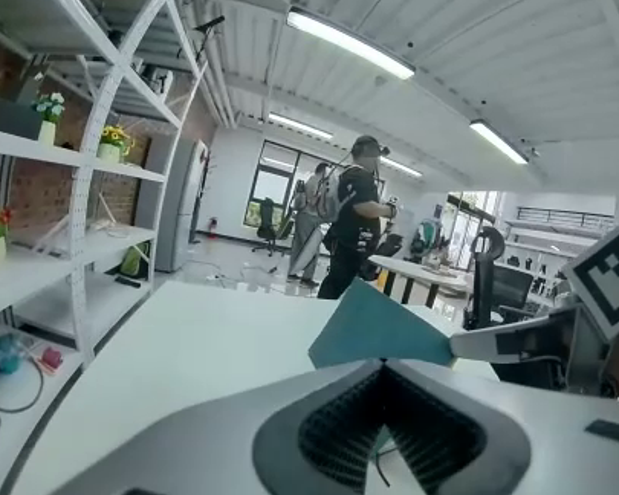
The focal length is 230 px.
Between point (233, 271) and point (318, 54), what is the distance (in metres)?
2.996

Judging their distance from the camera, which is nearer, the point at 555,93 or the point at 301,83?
the point at 555,93

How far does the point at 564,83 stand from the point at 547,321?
2.803 m

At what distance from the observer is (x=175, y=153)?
2415mm

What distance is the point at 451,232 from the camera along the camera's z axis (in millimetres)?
4231

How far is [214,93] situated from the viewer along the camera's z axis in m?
3.386

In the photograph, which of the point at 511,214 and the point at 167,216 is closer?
the point at 167,216

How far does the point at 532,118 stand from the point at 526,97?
432 mm

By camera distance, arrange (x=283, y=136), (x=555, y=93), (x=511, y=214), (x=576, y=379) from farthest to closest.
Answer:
(x=283, y=136) → (x=511, y=214) → (x=555, y=93) → (x=576, y=379)

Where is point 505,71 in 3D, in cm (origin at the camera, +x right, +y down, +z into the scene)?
(175.2, -179.4, 137.9)

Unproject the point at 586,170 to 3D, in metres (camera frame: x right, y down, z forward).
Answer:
(4.094, -1.276, 1.809)

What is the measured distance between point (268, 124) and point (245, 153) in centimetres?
81.1

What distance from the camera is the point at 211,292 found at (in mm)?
562

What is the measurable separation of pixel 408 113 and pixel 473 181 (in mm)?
2344

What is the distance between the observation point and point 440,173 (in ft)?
13.588

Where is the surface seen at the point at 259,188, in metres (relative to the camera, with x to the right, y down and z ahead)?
(-1.116, -1.260, 5.090)

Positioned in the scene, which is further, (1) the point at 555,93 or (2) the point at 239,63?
(2) the point at 239,63

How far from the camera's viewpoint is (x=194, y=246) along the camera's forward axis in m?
4.101

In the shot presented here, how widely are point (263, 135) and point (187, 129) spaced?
6.145 feet

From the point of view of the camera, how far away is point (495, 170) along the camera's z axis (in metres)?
3.452

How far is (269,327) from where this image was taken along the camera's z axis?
448 mm

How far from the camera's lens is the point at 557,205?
2766 millimetres

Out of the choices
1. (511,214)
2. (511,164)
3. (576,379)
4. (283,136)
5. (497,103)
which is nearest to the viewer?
(576,379)
